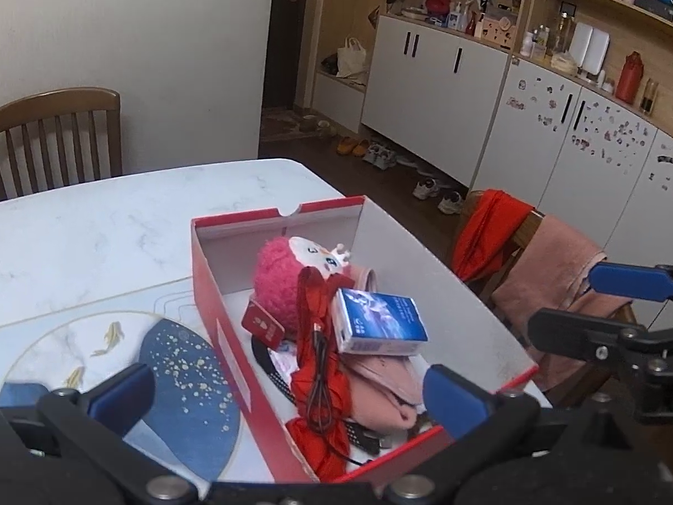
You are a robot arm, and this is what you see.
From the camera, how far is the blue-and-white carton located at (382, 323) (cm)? Approximately 33.4 centimeters.
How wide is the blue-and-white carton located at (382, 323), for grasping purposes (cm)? Roughly 5.5 centimeters.
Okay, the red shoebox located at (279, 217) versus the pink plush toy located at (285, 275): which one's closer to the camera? Should be the pink plush toy.
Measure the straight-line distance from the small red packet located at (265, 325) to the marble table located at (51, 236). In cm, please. Estimated: 36.3 centimeters.
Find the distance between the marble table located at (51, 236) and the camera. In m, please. Roughly 0.523 meters from the viewpoint.
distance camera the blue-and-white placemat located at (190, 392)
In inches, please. Maybe 14.4 inches.
